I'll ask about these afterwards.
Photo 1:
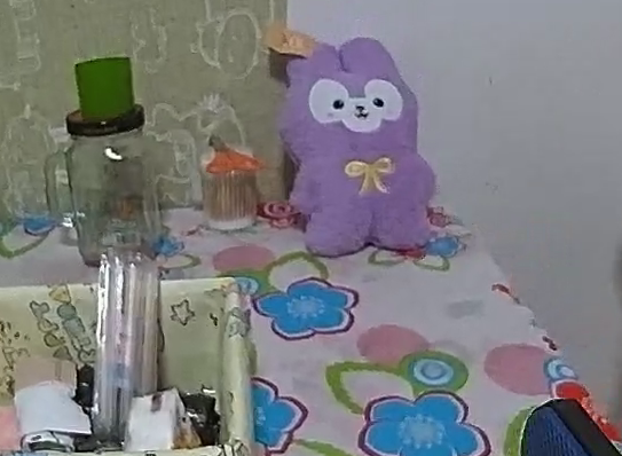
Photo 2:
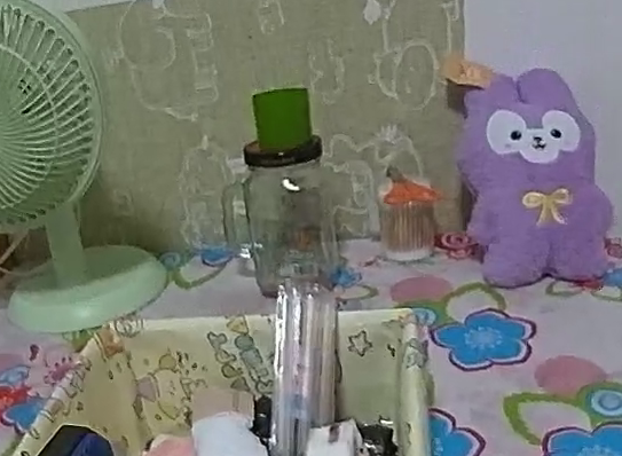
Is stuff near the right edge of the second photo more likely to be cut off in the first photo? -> No.
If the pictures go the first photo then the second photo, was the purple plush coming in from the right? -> No.
